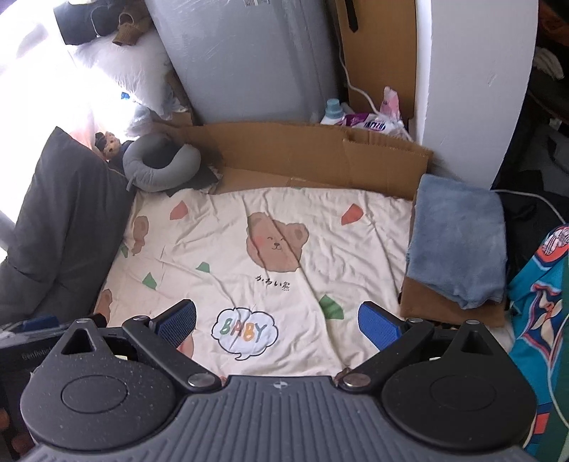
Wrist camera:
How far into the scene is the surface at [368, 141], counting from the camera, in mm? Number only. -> 628
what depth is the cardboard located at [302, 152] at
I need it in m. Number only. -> 0.763
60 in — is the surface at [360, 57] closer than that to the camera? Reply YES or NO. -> YES
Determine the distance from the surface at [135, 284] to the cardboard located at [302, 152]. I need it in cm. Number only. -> 68.5
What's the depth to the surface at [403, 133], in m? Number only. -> 0.595
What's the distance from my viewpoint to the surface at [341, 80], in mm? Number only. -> 790
